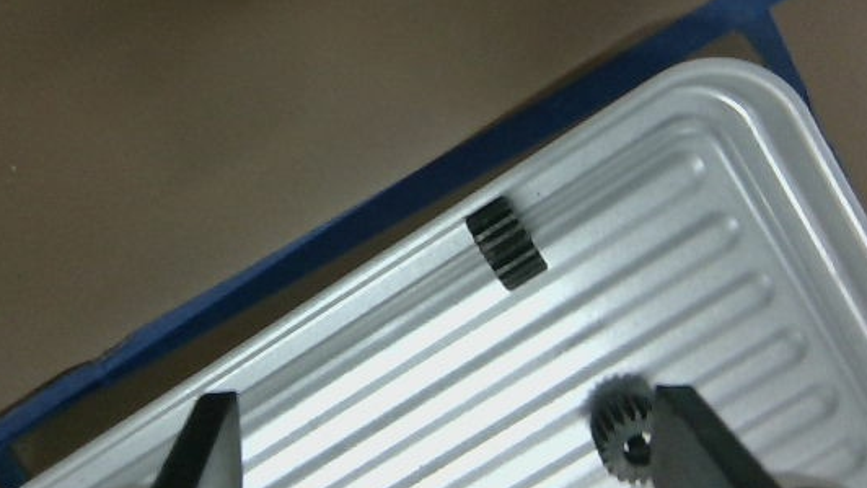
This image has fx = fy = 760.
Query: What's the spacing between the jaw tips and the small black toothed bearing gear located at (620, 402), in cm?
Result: 7.3 cm.
